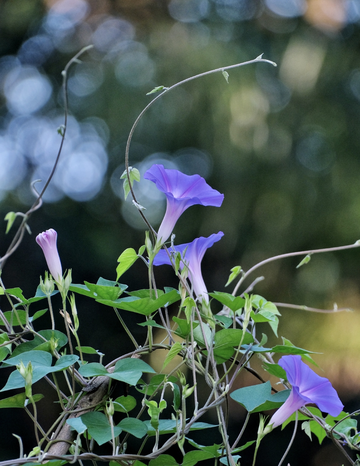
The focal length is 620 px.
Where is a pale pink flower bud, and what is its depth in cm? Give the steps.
Pixel: (51, 252)
Endpoints: (45, 231), (58, 281)
Span in the image = √((58 - 45)² + (281 - 231)²) = 52 px
True span ≈ 4.1 cm
Depth = focal length · true span / span in the image = 620 · 4.1 / 52 = 48.9 cm
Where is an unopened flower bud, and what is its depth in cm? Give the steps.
Pixel: (26, 376)
Endpoints: (21, 360), (29, 396)
Span in the image = √((29 - 21)² + (396 - 360)²) = 37 px
True span ≈ 2.4 cm
Depth = focal length · true span / span in the image = 620 · 2.4 / 37 = 40.2 cm
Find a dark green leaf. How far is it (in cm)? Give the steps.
Pixel: (143, 303)
Endpoints: (96, 300), (179, 300)
Span in the image = 179 - 96 = 83 px
True span ≈ 6.1 cm
Depth = focal length · true span / span in the image = 620 · 6.1 / 83 = 45.6 cm
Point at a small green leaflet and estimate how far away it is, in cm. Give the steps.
Pixel: (259, 397)
Endpoints: (230, 396), (287, 397)
Span in the image = √((287 - 230)² + (397 - 396)²) = 57 px
True span ≈ 4.4 cm
Depth = focal length · true span / span in the image = 620 · 4.4 / 57 = 47.9 cm
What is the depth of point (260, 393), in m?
0.483
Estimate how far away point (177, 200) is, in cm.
50.8
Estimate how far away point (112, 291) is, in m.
0.477
